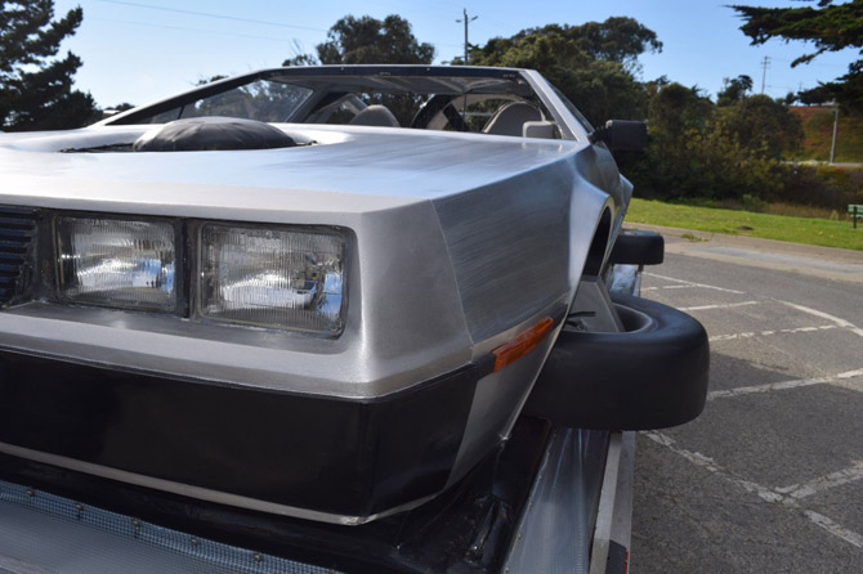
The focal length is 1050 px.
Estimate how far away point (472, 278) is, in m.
1.23
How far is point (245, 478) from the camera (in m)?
1.21
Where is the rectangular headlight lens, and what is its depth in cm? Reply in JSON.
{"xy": [273, 277], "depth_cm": 123.7}
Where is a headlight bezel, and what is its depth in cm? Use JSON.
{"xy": [180, 268], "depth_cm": 124.6}
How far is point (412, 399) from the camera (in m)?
1.19
